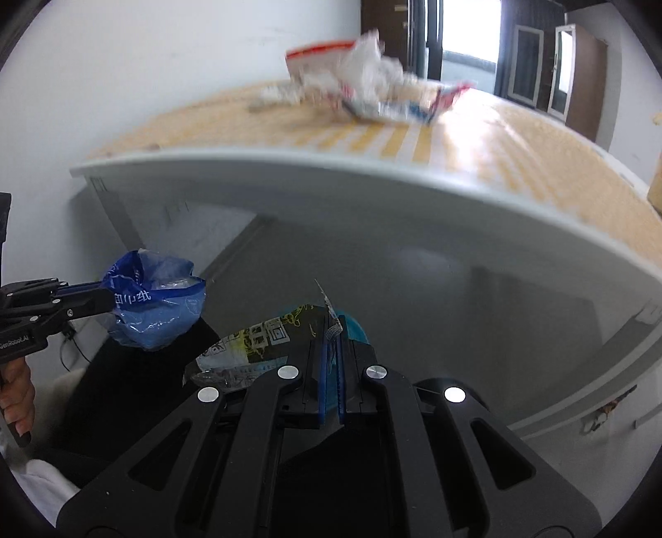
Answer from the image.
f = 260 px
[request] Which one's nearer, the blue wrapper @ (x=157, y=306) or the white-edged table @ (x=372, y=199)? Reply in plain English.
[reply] The white-edged table, it seems.
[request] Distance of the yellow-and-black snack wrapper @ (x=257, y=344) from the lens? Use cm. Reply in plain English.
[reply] The camera is 17.4 centimetres from the yellow-and-black snack wrapper @ (x=257, y=344).
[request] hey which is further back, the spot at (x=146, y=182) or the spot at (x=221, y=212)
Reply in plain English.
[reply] The spot at (x=221, y=212).
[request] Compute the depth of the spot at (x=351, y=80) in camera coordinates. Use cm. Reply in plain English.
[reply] The camera is 21.1 centimetres from the spot at (x=351, y=80).
